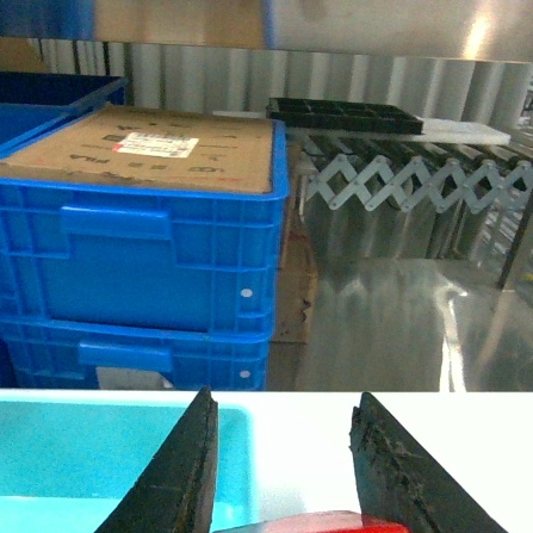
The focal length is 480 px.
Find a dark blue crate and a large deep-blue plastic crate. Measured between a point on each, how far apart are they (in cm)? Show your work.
Dark blue crate: at (56, 354), depth: about 55.0 cm
Large deep-blue plastic crate: at (167, 259), depth: about 48.5 cm
Gap in the image plane: about 17.4 cm
Depth gap = 55.0 - 48.5 = 6.5 cm
Distance = sqrt(gap in the image plane^2 + depth gap^2) = sqrt(17.4^2 + 6.5^2) = 18.6 cm
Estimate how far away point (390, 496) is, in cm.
7.7
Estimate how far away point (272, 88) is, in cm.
154.0
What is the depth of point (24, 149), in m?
0.55
